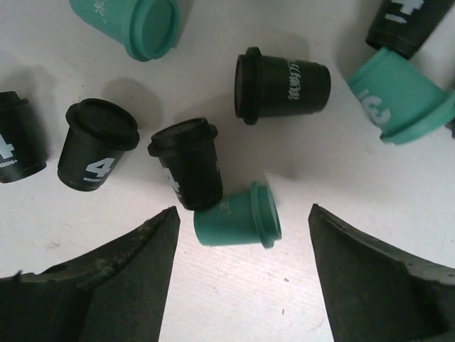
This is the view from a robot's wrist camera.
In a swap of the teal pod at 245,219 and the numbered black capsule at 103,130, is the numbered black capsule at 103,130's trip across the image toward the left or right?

Right.

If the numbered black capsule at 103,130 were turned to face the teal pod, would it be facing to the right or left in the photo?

Right.

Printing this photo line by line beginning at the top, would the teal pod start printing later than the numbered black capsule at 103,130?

Yes.

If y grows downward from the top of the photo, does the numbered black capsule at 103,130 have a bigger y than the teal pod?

No.

